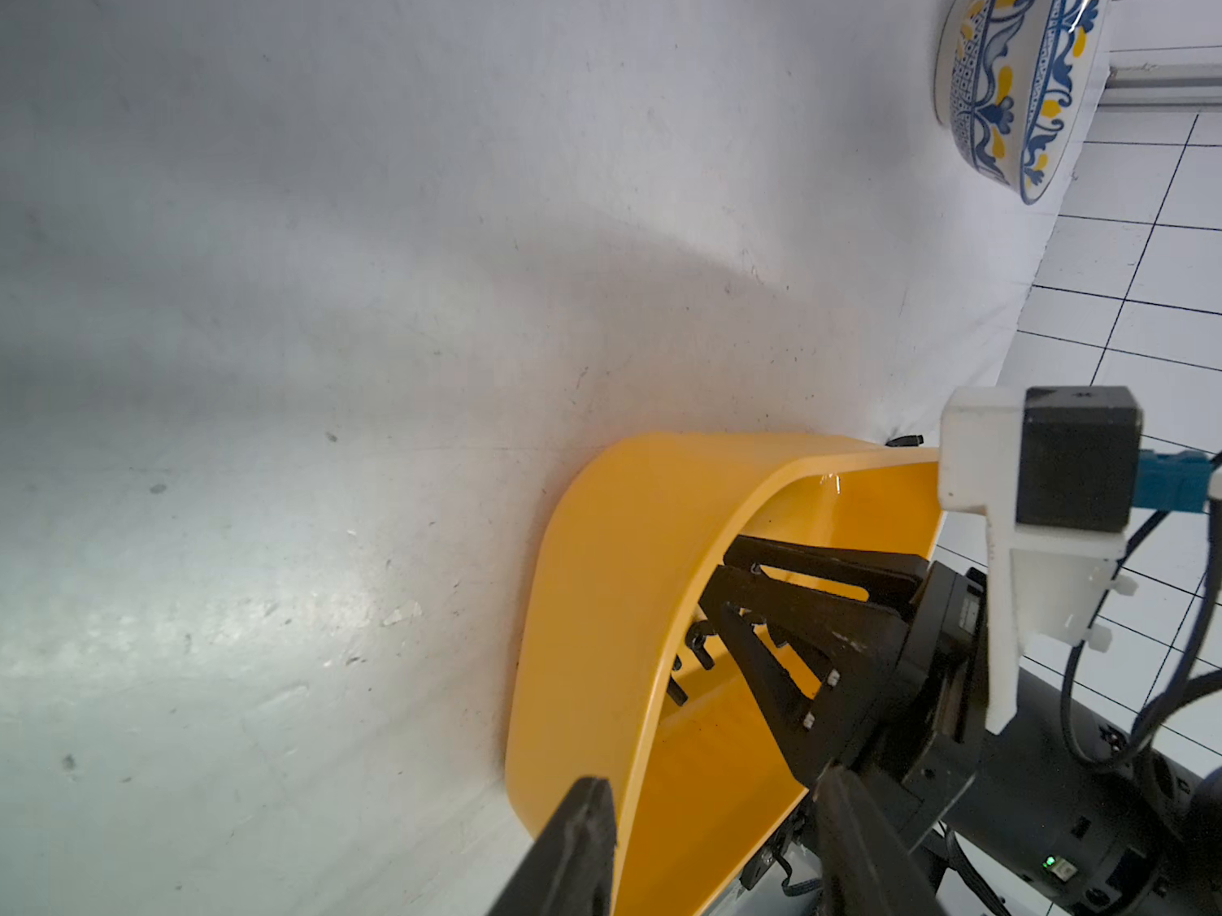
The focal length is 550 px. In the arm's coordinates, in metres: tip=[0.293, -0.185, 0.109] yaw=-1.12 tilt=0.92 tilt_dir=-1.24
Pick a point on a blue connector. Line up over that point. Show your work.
Blue connector: pixel (1171, 475)
Going straight down, the gripper lands at: (418, 573)
Offset right in the picture ~ 0.124 m
Offset up in the picture ~ 0.020 m
Picture right, in the arm's axes = (cos(yaw), sin(yaw)) = (cos(-1.12), sin(-1.12)) = (0.436, -0.900)
Picture up, in the arm's axes = (-sin(yaw), cos(yaw)) = (0.900, 0.436)
Move = offset right * picture right + offset up * picture up = 0.124 * (0.436, -0.900) + 0.020 * (0.900, 0.436) = (0.072, -0.103) m
Goal = tip + move = (0.293, -0.185) + (0.072, -0.103) = (0.365, -0.288) m
Length of the move = sqrt(0.072**2 + (-0.103)**2) = 0.126 m
Lined up already (within 0.02 m)? 0.126 >= 0.02, so no
